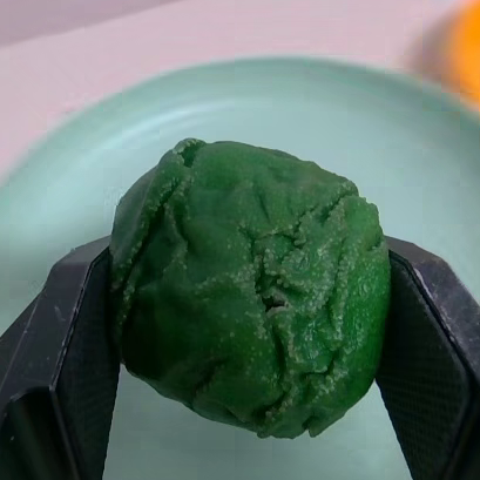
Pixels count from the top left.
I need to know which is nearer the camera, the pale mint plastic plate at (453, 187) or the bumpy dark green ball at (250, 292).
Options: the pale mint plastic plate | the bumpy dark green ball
the bumpy dark green ball
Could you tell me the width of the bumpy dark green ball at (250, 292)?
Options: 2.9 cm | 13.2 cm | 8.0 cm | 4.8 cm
4.8 cm
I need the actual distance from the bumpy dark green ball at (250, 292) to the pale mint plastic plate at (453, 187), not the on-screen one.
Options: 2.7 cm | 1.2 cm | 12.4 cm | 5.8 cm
12.4 cm
